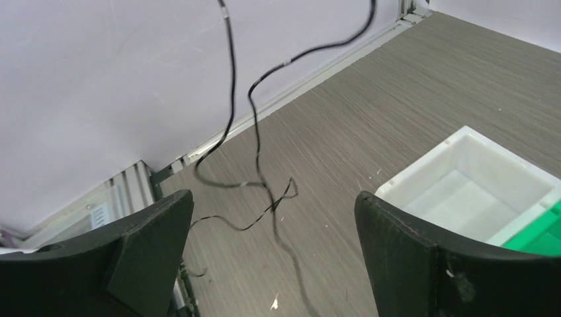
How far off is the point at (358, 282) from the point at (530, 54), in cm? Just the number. 48.7
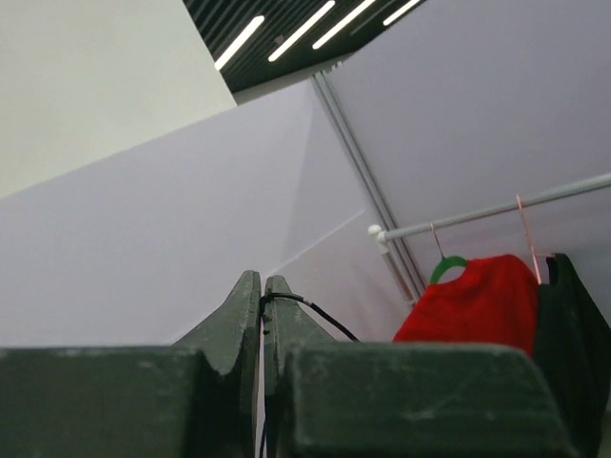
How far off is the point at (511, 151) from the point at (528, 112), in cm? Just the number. 8.0
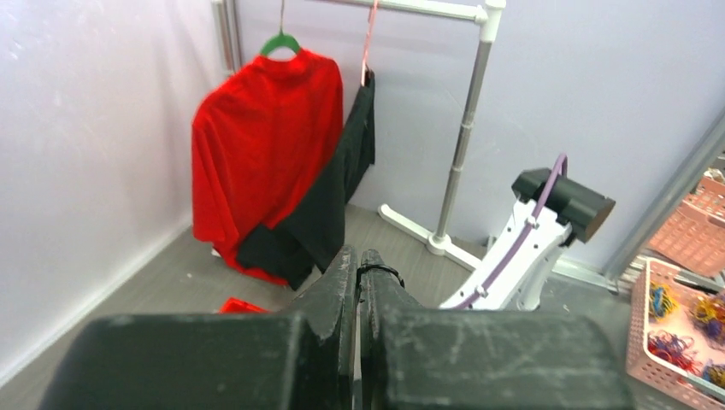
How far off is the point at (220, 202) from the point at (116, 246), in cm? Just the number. 29.9
